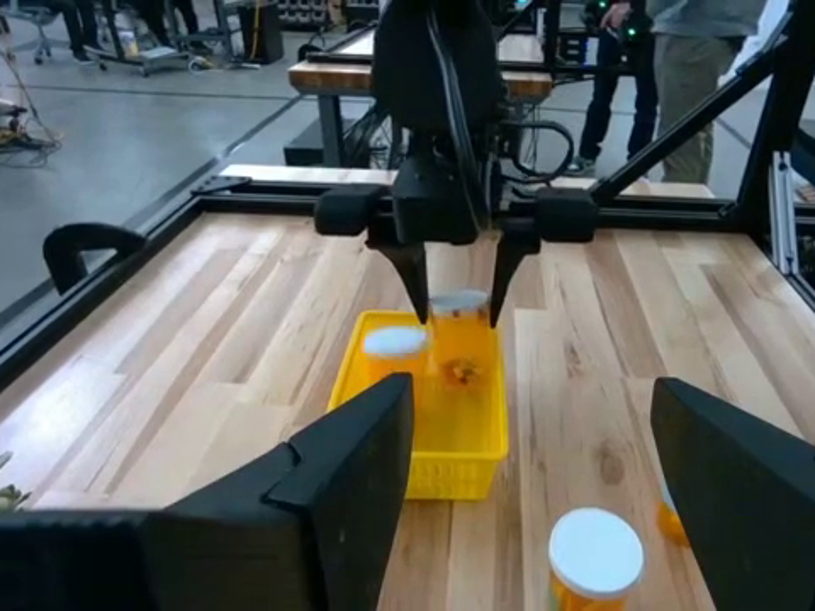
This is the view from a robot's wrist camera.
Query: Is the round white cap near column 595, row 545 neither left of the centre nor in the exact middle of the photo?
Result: Yes
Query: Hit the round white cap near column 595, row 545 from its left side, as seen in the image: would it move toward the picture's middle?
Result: No
